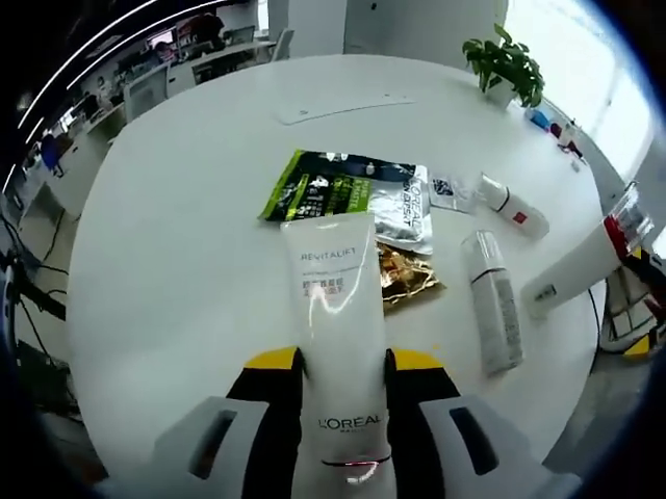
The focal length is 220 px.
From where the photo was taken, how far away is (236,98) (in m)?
0.373

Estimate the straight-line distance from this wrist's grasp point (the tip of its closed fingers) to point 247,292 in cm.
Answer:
8.1

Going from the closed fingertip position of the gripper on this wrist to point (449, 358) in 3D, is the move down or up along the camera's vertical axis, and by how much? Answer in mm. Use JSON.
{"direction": "down", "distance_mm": 35}

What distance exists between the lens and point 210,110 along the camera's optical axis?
345 mm

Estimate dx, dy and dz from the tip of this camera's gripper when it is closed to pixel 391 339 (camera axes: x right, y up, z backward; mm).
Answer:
(43, -16, -25)

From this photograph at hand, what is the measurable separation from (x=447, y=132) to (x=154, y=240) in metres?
0.465

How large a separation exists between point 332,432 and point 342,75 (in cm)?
67.8

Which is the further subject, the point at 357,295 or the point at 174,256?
the point at 174,256

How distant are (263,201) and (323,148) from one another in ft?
0.358

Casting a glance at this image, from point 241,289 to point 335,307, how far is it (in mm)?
99

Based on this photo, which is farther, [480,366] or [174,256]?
[174,256]

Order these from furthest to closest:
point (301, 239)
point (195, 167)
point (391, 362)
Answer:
point (195, 167) > point (301, 239) > point (391, 362)

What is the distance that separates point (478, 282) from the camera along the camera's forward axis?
0.520 ft

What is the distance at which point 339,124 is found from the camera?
29.5 cm

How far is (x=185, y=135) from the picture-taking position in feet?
0.964

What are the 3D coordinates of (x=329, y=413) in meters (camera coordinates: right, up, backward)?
(-0.004, -0.084, -0.090)

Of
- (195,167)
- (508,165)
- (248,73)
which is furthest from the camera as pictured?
(248,73)

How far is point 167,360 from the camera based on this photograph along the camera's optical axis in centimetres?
12.5

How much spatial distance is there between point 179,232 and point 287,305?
145 mm

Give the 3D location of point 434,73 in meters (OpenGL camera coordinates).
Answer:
(0.412, 0.746, -0.639)

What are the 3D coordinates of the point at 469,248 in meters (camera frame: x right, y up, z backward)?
(0.125, 0.000, -0.180)

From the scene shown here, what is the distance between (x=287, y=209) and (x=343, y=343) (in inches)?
5.54

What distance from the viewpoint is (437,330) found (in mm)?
153

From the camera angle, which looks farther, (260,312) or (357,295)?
(260,312)

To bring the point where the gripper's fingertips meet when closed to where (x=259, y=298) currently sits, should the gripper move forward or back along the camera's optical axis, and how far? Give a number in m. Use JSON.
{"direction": "forward", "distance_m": 0.037}

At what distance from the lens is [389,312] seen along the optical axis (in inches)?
6.29

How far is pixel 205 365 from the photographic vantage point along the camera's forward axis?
129mm
